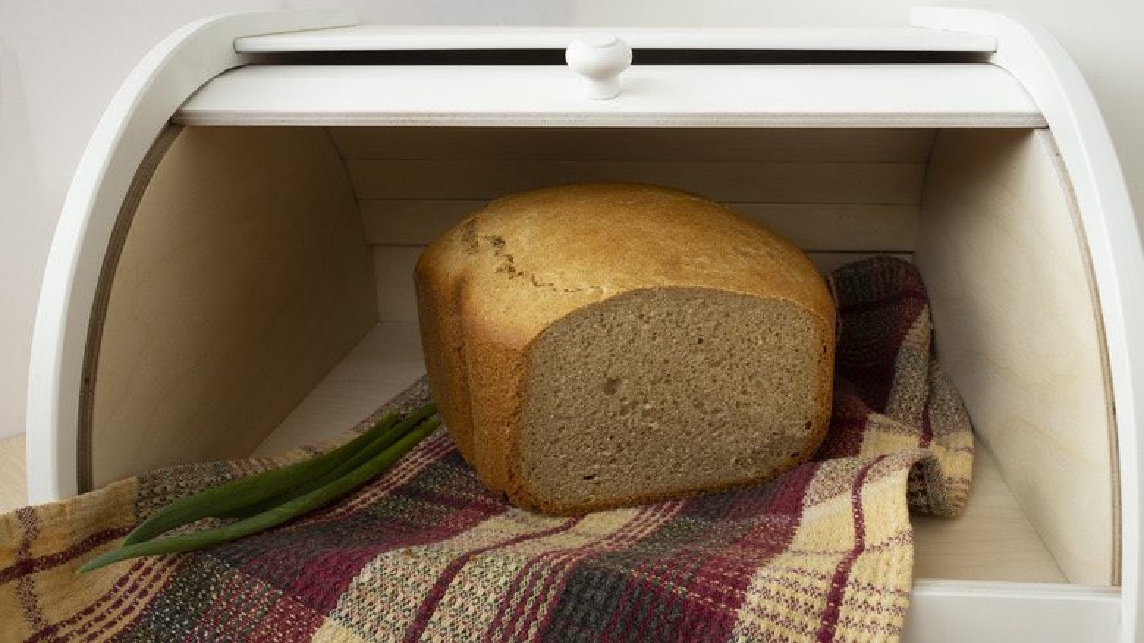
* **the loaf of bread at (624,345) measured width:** 12 centimetres.
